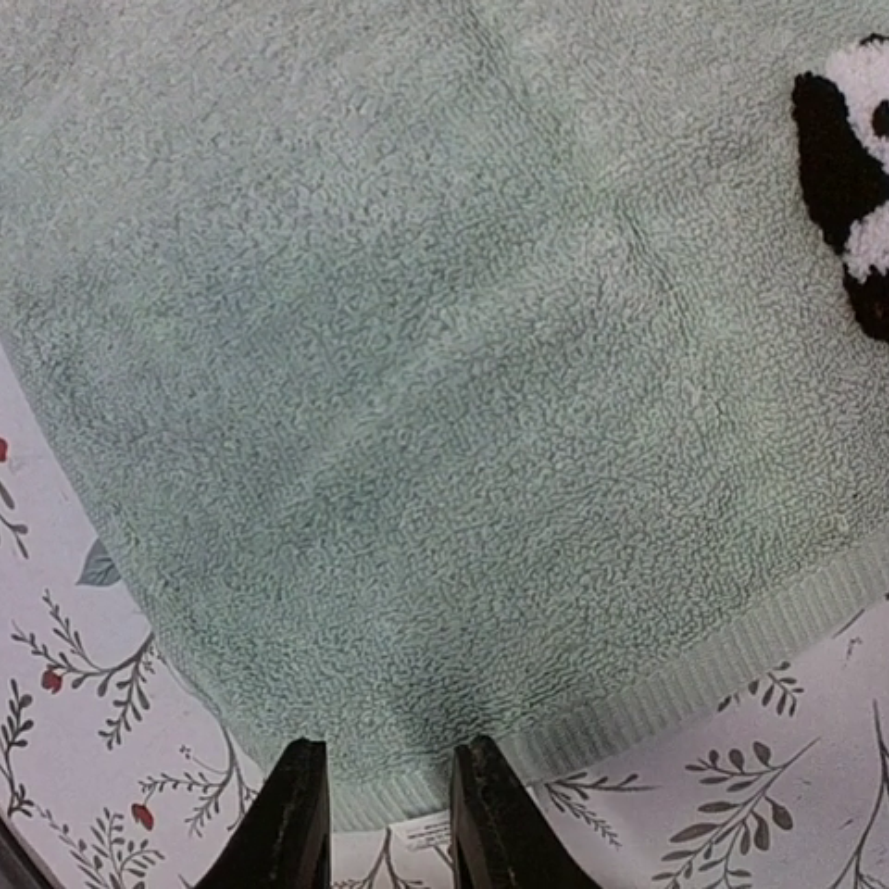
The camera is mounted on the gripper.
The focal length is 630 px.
If the gripper swept sideways toward the black-and-white panda motif seen at (886, 119), which of its sides, left or right, would the gripper reach first, as seen from the camera? -> left
Seen from the wrist camera, if the black-and-white panda motif seen at (886, 119) were carried over to a box held by the gripper, which way would the black-and-white panda motif seen at (886, 119) move, left or right? -> left
